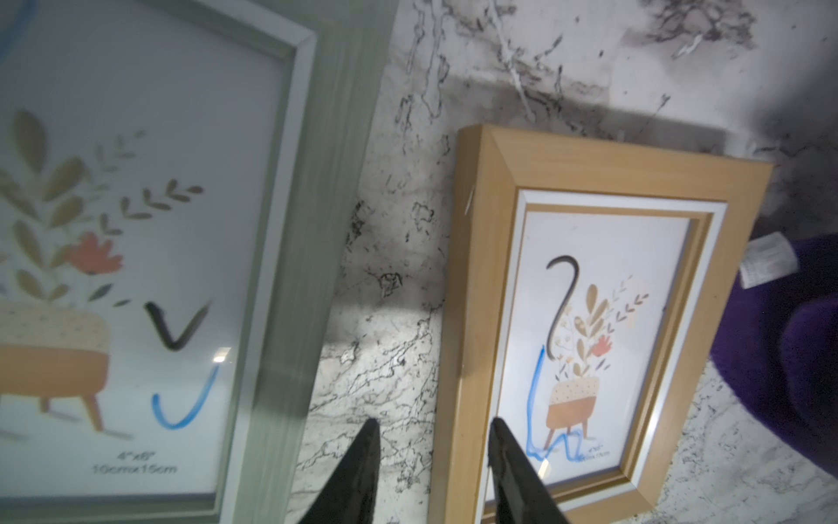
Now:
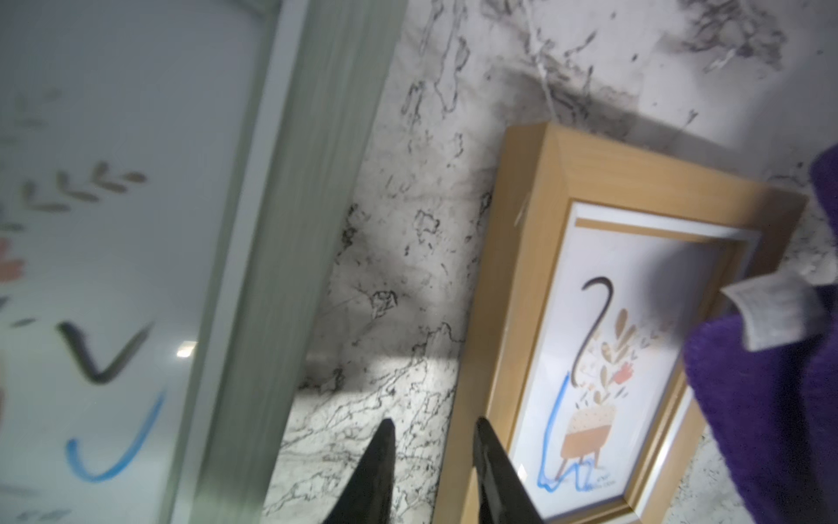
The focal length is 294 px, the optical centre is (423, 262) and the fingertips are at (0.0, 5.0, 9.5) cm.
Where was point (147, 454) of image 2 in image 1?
[209, 410]
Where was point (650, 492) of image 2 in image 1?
[645, 462]
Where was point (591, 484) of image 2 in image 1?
[582, 454]
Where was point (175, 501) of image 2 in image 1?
[231, 451]
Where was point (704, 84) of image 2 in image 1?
[673, 70]
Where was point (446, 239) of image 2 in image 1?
[441, 225]
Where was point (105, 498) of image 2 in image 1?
[180, 442]
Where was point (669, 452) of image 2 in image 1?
[659, 422]
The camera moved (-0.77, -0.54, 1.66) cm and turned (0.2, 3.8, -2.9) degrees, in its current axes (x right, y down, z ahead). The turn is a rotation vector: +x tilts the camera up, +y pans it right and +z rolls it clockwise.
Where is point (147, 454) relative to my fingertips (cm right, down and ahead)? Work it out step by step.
In image 1: (209, 410)
Lens distortion: small
With the camera's turn undone = (209, 410) rotated by (-0.2, -3.8, 2.9) degrees = (169, 407)
Parallax in y = 407 - 454 = -47 px
Pixels from centre = 407 - 262 = 145 px
Depth = (focal length * move down - pixels from centre * move ahead) / parallax = (294 * (-0.54) - 145 * 1.66) / (-47) = (-158.76 - 240.7) / (-47) = -399.46 / (-47) = 8.5 cm
Right of the camera ~ -8.0 cm
Down from the camera ~ 5.2 cm
Offset = (right, down, depth) - fingertips = (-8.0, 5.2, 8.5) - (0.0, 5.0, 9.5) = (-8.0, 0.2, -1.0) cm
Would closing now pinch that exact spot? no
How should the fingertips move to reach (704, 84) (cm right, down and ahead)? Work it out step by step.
In image 1: (673, 70)
Lens distortion: small
With the camera's turn undone = (673, 70) rotated by (-0.2, -3.8, 2.9) degrees = (649, 93)
Parallax in x = 649 - 704 = -55 px
Pixels from centre = 649 - 423 = 226 px
Depth = (focal length * move right - pixels from centre * move ahead) / parallax = (294 * (-0.77) - 226 * 1.66) / (-55) = (-226.38 - 375.16) / (-55) = -601.54 / (-55) = 10.9 cm
Right of the camera ~ 10.4 cm
Down from the camera ~ -6.2 cm
Offset = (right, down, depth) - fingertips = (10.4, -6.2, 10.9) - (0.0, 5.0, 9.5) = (10.4, -11.2, 1.4) cm
Would closing now pinch that exact spot? no
